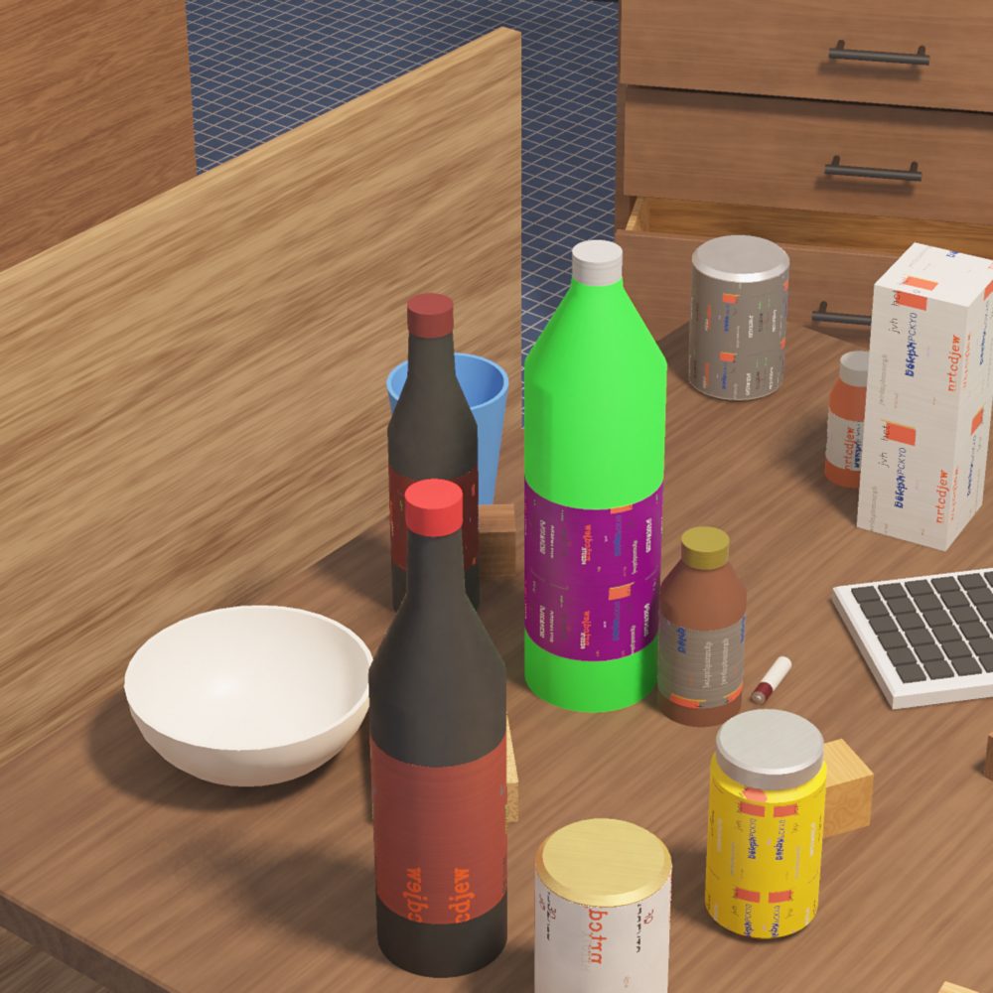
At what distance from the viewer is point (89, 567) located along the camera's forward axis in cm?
213.6

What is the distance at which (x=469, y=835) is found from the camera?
1.565 metres

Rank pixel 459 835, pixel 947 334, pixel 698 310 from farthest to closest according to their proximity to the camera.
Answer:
pixel 698 310, pixel 947 334, pixel 459 835

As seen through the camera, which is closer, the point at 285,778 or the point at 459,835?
the point at 459,835

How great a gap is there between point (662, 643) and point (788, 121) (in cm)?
144.5

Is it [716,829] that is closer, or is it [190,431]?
[716,829]

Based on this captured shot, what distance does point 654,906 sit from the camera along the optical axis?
1.519 meters

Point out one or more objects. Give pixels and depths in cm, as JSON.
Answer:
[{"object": "cube", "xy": [496, 540], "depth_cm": 195.5}, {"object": "battery", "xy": [771, 680], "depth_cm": 184.5}]

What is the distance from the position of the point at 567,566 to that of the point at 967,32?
55.59 inches

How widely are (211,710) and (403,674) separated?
337 millimetres

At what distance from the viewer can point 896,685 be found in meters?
1.832

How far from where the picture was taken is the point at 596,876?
1519mm

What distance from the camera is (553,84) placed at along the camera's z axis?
4313 millimetres

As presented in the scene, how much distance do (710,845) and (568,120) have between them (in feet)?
8.794

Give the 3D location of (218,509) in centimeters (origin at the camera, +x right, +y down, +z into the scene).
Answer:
(-22.0, 1.1, 223.9)

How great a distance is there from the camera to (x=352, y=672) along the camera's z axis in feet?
5.937

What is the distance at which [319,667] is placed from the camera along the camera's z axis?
6.004 feet

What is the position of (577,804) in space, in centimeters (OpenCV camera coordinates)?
(5.0, 19.1, 175.0)
